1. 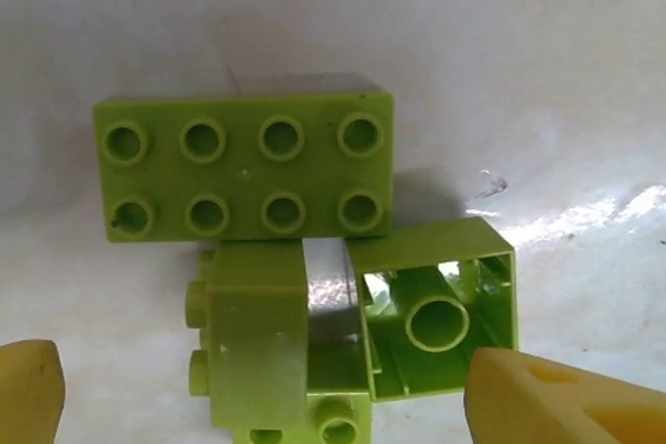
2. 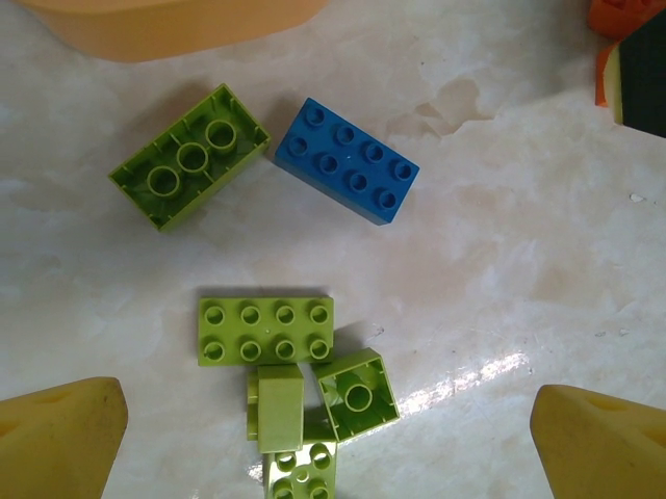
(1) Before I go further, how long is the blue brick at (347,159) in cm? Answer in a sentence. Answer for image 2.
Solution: Tip to tip, the blue brick at (347,159) measures about 6.3 centimetres.
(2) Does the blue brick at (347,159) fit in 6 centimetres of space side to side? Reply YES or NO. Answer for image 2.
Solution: YES
